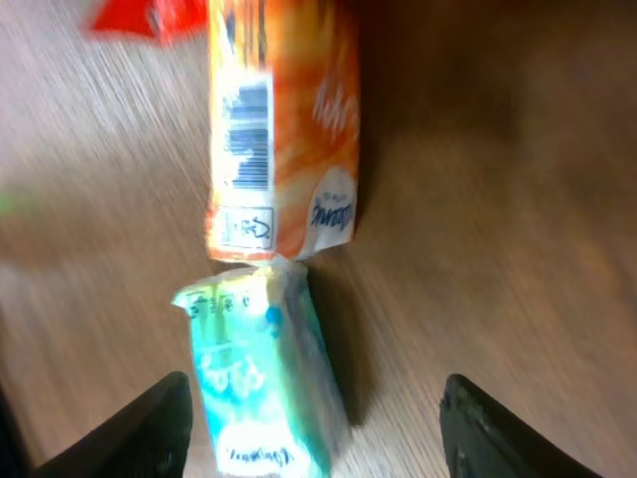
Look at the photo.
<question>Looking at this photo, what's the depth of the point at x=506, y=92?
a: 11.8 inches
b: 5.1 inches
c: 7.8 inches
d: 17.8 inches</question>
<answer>b</answer>
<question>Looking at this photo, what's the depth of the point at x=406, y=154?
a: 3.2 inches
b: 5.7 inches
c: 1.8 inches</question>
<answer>b</answer>
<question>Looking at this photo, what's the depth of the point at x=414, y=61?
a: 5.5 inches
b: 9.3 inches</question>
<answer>a</answer>
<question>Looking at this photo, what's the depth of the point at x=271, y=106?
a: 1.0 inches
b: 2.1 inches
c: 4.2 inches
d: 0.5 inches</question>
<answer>c</answer>
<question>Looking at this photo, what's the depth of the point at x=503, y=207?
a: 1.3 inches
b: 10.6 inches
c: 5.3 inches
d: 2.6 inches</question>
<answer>c</answer>
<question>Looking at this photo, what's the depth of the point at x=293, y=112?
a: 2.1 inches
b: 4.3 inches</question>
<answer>b</answer>
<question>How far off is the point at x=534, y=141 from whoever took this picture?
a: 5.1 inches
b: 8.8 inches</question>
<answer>a</answer>
